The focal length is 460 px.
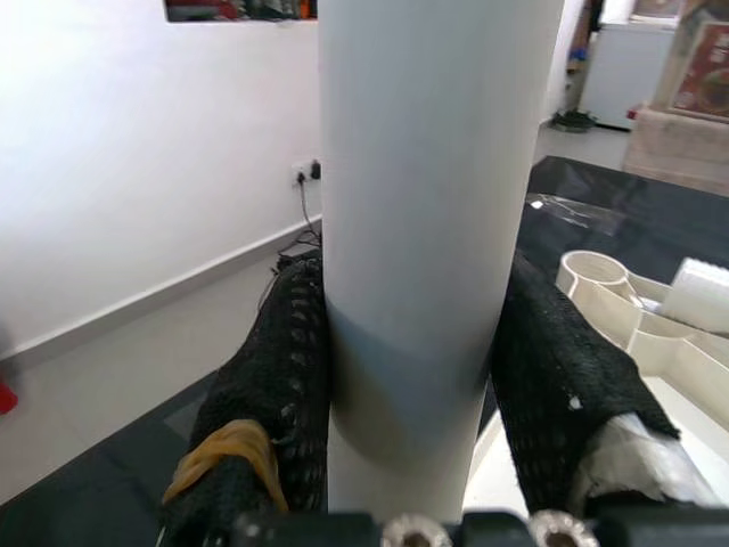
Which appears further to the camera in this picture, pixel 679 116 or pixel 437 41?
pixel 679 116

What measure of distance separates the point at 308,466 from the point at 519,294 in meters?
0.043

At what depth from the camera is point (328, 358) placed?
82 millimetres

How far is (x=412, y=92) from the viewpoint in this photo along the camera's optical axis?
0.059 metres

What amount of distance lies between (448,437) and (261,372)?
40mm

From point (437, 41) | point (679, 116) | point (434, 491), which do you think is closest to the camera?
point (437, 41)

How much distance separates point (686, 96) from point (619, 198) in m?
0.522

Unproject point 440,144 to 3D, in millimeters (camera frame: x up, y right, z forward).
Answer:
(16, 10, 61)

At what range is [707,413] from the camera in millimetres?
355

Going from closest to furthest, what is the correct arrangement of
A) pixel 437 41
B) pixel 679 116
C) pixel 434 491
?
pixel 437 41 < pixel 434 491 < pixel 679 116

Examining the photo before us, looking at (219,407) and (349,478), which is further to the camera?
(349,478)

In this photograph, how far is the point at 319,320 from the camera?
0.255 feet

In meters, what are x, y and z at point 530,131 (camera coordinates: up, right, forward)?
(0.019, 0.023, 0.065)

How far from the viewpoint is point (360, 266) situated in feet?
0.230

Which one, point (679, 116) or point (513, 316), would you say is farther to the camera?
point (679, 116)

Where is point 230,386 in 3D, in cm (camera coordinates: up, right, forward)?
(-1.6, -1.8, 6.2)

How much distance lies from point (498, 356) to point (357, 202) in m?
0.038

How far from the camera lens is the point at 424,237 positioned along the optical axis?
65 mm

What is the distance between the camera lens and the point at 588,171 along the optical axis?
0.853 m

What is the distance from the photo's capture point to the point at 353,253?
7.0 cm

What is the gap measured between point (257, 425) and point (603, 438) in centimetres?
4.3

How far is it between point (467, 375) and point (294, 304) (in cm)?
3.2

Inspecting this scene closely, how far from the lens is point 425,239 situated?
2.57 inches
